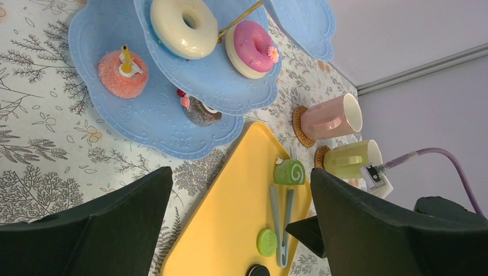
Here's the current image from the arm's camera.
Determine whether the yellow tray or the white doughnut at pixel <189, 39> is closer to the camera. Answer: I'd say the white doughnut.
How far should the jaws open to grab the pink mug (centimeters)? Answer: I'd put it at 7 centimetres.
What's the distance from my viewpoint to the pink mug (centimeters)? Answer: Close to 48 centimetres.
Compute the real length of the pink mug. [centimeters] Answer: Roughly 13 centimetres at its longest.
